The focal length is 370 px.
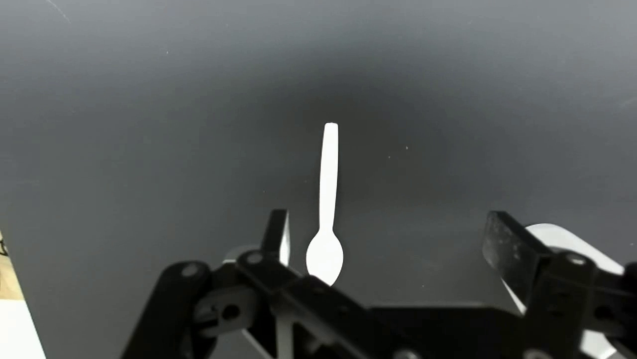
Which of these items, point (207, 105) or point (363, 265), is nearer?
point (207, 105)

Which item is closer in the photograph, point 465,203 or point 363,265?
point 465,203

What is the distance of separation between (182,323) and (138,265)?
0.294 meters

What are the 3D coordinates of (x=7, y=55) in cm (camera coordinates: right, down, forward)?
(-23.7, -9.6, 27.7)

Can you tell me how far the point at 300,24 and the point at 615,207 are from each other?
0.303 meters

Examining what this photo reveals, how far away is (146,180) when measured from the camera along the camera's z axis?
31.1 centimetres

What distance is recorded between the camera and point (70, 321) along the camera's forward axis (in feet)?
1.218

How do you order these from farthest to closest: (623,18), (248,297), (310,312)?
(623,18) → (248,297) → (310,312)

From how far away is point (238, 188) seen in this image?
312mm

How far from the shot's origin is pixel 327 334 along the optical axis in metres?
0.080

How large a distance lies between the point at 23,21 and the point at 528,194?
417 millimetres

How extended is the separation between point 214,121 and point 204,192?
6.3 centimetres

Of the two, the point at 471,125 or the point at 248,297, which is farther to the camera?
the point at 471,125

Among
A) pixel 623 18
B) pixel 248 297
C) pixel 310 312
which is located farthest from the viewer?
pixel 623 18

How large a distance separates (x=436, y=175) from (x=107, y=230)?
0.966 ft

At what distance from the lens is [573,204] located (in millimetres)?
311

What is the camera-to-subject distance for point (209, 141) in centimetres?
29.8

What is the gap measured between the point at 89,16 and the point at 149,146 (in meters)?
0.101

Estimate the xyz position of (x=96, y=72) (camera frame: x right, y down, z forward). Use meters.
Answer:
(-0.172, -0.084, 0.280)

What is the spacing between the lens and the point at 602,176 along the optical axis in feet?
0.992

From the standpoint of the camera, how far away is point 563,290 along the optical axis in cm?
9.3

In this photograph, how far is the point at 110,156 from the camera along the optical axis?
305mm

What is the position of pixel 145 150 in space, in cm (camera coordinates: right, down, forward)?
(-14.5, -2.5, 30.2)
